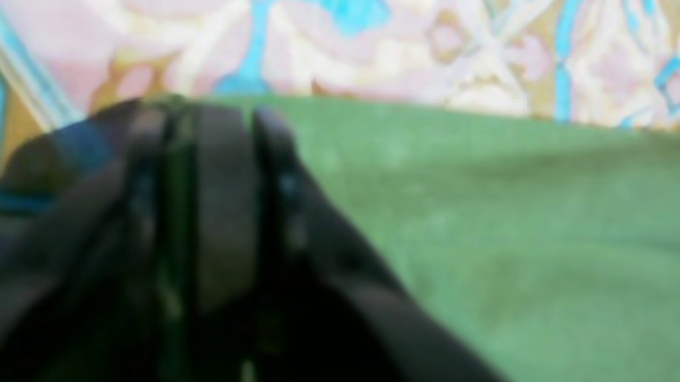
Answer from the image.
Q: Find the depth of the surface at (532,221). I need it in meters.
A: 0.169
Q: Check which of the surface at (337,297) and the surface at (300,53) is farther from the camera.
A: surface at (300,53)
Q: Which would the camera see as farther away: the surface at (548,89) or the surface at (287,93)?
A: surface at (548,89)
Q: what is distance of the surface at (418,120) to the camera
I need it in meters.
A: 0.154
Q: Between the surface at (337,297) and the surface at (418,120), what's the distance in meters?
A: 0.077
Q: From this vantage point, how far off is the surface at (113,16) in meters?
A: 0.122
Q: Any idea how far the surface at (532,221) is from the surface at (113,16) in meters?
A: 0.103
